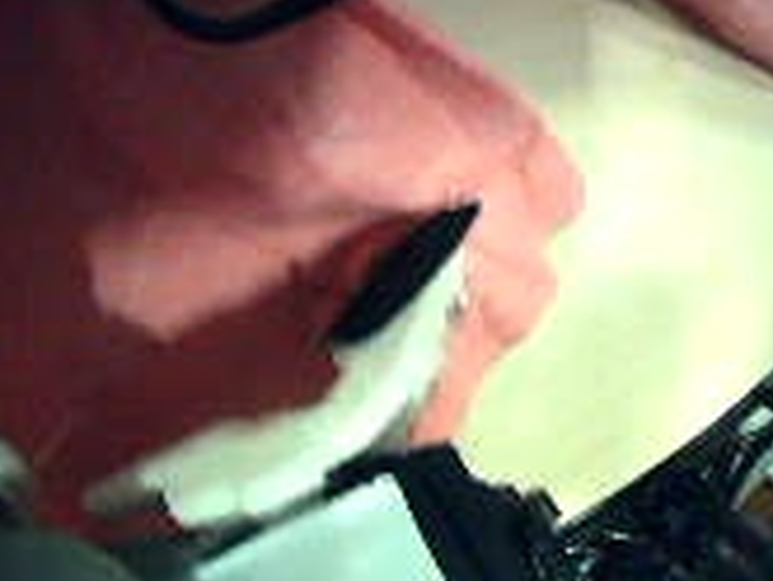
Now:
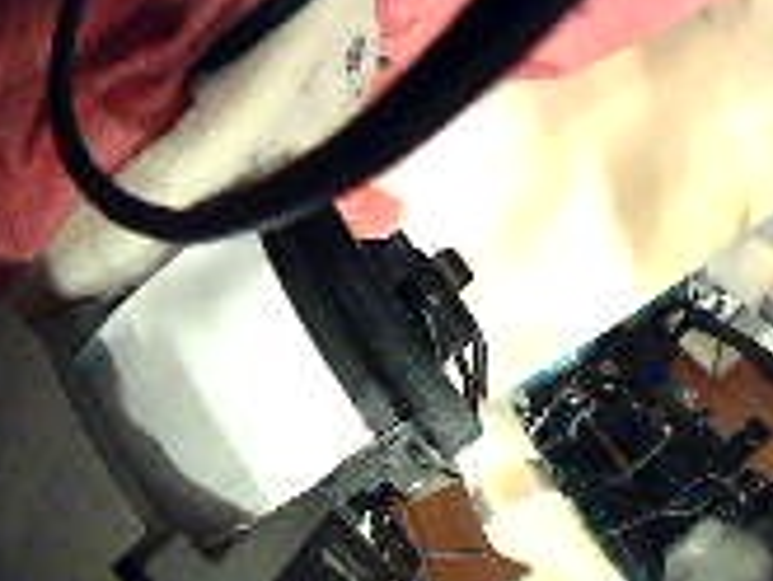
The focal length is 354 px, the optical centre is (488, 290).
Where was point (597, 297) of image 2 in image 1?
[704, 330]
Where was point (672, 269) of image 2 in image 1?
out of view
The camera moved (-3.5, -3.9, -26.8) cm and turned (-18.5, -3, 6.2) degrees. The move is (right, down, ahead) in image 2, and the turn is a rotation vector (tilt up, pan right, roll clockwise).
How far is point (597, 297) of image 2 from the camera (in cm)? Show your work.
Match in image 1: (704, 330)
Lens distortion: too large to triangulate
Depth by eye: about 37.8 cm
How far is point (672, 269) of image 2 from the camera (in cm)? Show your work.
Match in image 1: out of view, so can't triangulate
Depth by eye: about 41.0 cm
